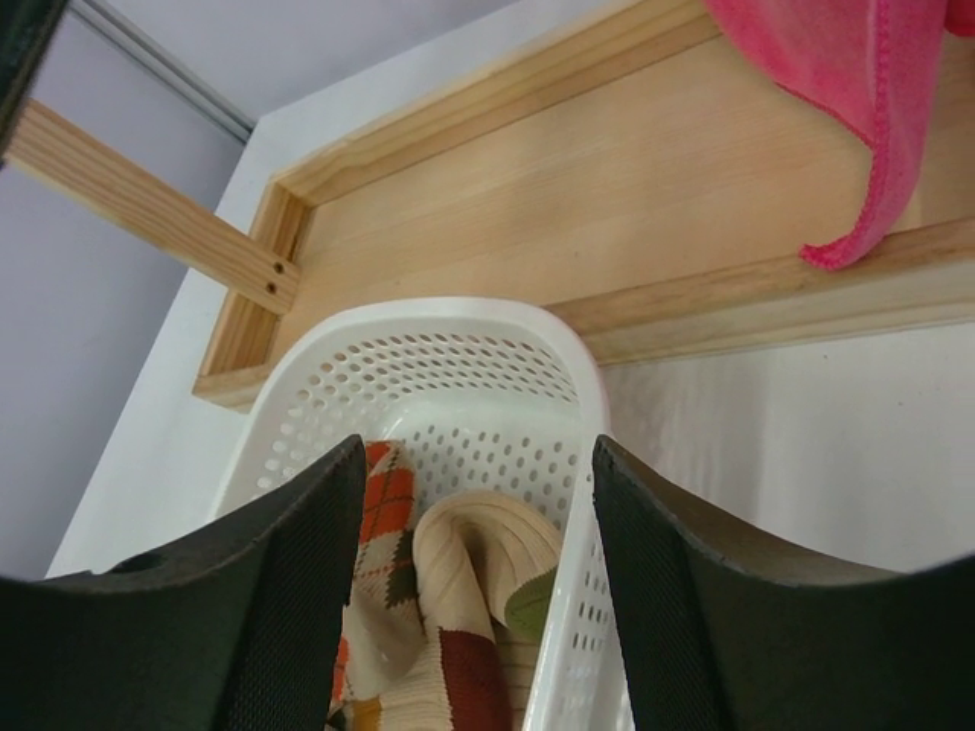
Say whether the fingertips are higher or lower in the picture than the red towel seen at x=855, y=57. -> The fingertips are lower in the picture.
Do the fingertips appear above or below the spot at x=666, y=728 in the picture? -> In the picture, the fingertips are above the spot at x=666, y=728.
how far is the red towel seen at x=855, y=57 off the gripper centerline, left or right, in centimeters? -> 15.2 cm to the right, approximately.
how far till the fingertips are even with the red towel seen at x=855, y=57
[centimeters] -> 16.6 cm from the fingertips.
